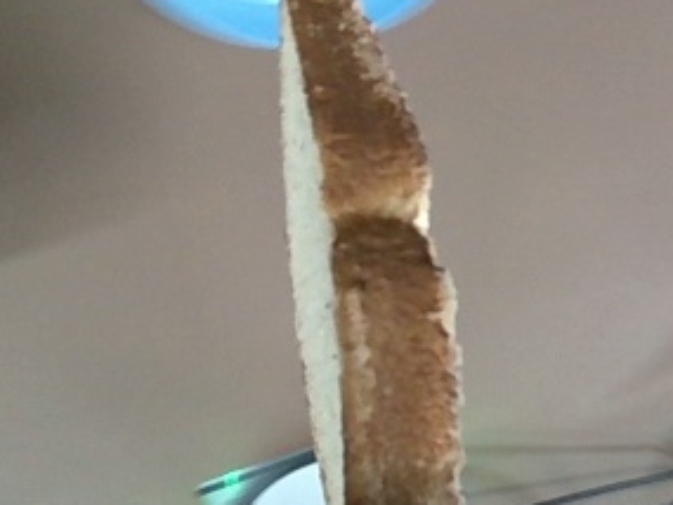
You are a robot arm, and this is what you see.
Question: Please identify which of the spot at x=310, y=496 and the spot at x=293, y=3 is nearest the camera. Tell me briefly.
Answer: The spot at x=293, y=3 is the nearer one.

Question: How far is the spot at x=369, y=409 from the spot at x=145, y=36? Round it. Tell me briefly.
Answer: About 42cm apart.

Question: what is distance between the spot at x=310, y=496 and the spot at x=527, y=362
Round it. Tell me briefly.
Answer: Just about 20cm.

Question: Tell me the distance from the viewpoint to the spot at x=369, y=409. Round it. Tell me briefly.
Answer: 12cm from the camera.

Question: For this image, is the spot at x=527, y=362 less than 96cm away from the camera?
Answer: Yes.

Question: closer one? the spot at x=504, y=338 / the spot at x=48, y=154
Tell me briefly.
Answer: Should be the spot at x=48, y=154.

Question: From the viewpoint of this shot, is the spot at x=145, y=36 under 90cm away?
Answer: Yes.

